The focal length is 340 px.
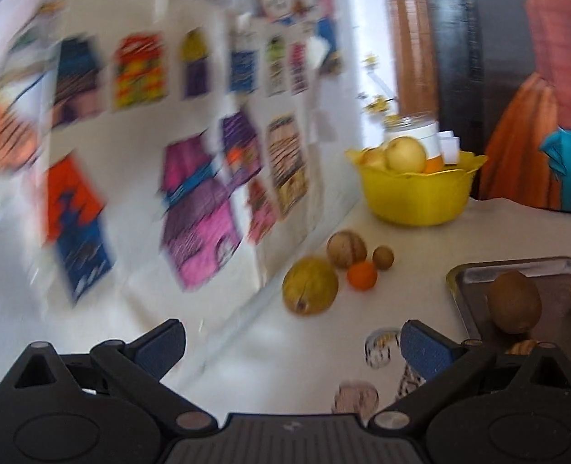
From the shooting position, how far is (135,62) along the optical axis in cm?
18.1

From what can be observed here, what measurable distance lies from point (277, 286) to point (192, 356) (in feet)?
0.456

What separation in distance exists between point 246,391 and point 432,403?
0.716ft

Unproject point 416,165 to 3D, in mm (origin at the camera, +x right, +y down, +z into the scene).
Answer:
(170, -87, 410)

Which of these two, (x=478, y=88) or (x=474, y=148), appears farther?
(x=474, y=148)

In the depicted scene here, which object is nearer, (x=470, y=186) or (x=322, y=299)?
(x=322, y=299)

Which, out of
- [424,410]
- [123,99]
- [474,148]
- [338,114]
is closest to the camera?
[424,410]

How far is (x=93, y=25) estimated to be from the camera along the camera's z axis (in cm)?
14.3

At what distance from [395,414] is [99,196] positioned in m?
0.191

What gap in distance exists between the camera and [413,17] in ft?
1.575

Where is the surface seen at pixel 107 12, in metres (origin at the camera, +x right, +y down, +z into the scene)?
(-0.106, -0.130, 0.148)

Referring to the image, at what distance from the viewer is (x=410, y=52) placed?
1.691ft

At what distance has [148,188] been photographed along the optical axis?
214mm

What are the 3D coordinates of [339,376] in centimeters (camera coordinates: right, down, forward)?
(4.4, 11.8, 25.6)

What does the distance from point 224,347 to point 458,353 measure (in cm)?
24.5

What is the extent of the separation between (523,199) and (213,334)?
83.3cm

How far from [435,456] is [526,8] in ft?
3.045

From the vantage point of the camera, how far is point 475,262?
0.355 m

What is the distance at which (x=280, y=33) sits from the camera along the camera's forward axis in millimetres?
325

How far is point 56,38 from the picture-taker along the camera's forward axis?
13.6 centimetres

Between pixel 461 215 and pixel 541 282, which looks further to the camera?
pixel 461 215

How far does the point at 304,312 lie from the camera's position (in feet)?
1.016

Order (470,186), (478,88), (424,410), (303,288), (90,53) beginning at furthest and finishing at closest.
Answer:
(478,88)
(470,186)
(303,288)
(90,53)
(424,410)
